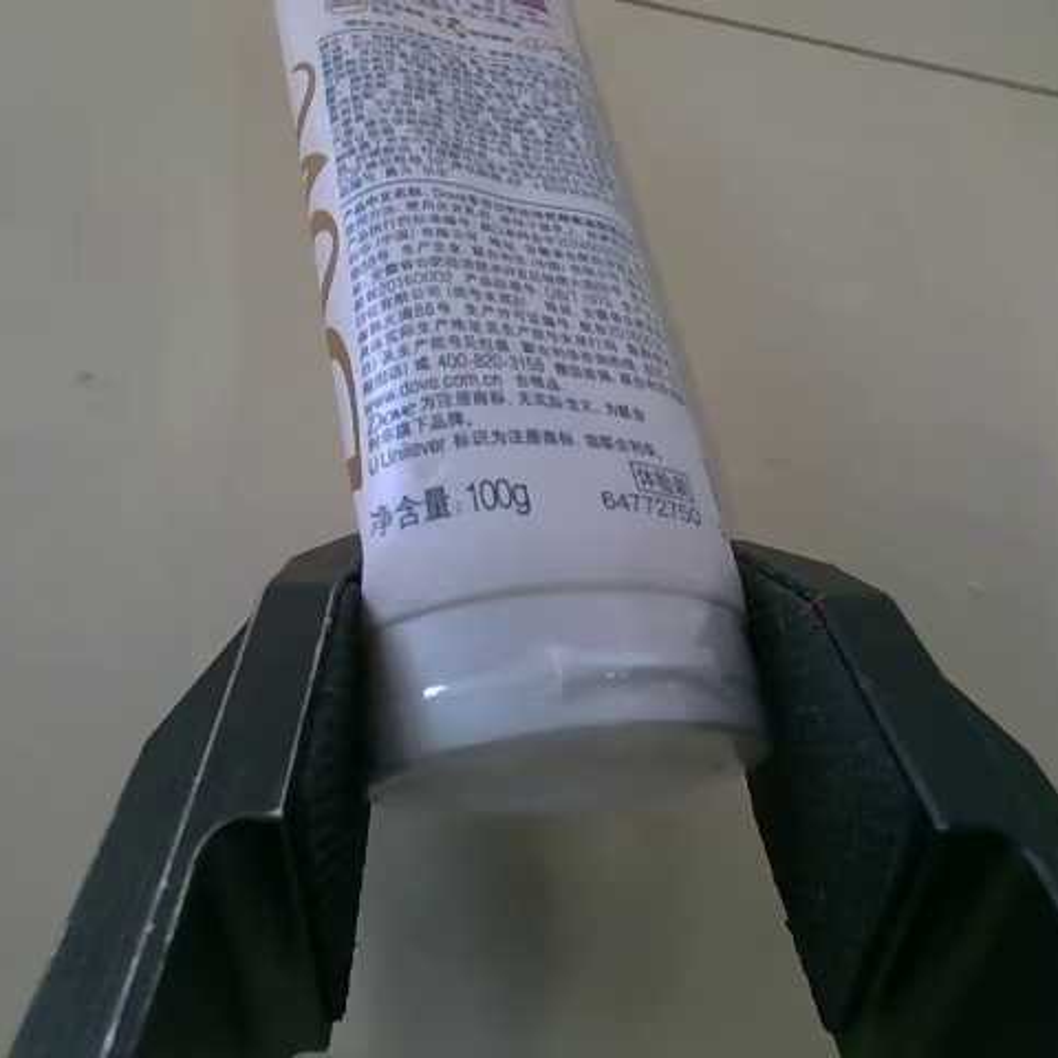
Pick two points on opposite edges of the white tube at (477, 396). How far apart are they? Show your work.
Physical size ≈ 3.8 cm
Opposite edges: (341, 414), (677, 371)
Size in the image = sqrt((677 - 341)^2 + (414 - 371)^2) = 339 px
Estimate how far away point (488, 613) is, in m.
0.073
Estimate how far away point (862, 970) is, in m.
0.064
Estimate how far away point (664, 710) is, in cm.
7.0
